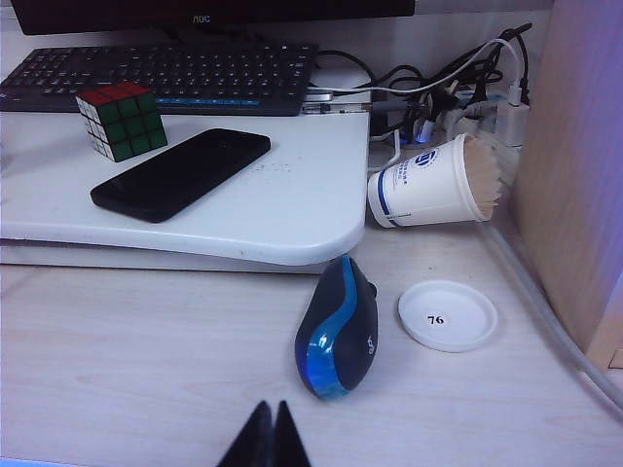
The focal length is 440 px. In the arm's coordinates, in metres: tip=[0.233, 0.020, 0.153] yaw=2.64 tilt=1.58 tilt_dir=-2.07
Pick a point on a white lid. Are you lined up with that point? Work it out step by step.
White lid: pixel (448, 314)
Where the gripper would land, going straight down: below the picture
Gap right in the picture ≈ 0.093 m
Gap up in the picture ≈ 0.188 m
Picture right, in the arm's axes = (cos(yaw), sin(yaw)) = (cos(2.64), sin(2.64)) = (-0.877, 0.481)
Picture up, in the arm's axes = (-sin(yaw), cos(yaw)) = (-0.481, -0.877)
Move = gap right × picture right + gap up × picture up = 0.093 × (-0.877, 0.481) + 0.188 × (-0.481, -0.877) = (-0.172, -0.120) m
New position = tip + move = (0.233, 0.020) + (-0.172, -0.120) = (0.061, -0.100) m
Length of the move = √((-0.172)² + (-0.120)²) = 0.210 m
Lined up (within 0.02 m)? 0.210 ≥ 0.02, so no
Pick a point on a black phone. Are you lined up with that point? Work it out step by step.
Black phone: pixel (181, 172)
Where the gripper would land, going straight down: below the picture
Gap right in the picture ≈ -0.122 m
Gap up in the picture ≈ 0.298 m
Picture right, in the arm's axes = (cos(yaw), sin(yaw)) = (cos(2.64), sin(2.64)) = (-0.877, 0.481)
Picture up, in the arm's axes = (-sin(yaw), cos(yaw)) = (-0.481, -0.877)
Move = gap right × picture right + gap up × picture up = -0.122 × (-0.877, 0.481) + 0.298 × (-0.481, -0.877) = (-0.036, -0.320) m
New position = tip + move = (0.233, 0.020) + (-0.036, -0.320) = (0.197, -0.300) m
Length of the move = √((-0.036)² + (-0.320)²) = 0.322 m
Lined up (within 0.02 m)? 0.322 ≥ 0.02, so no
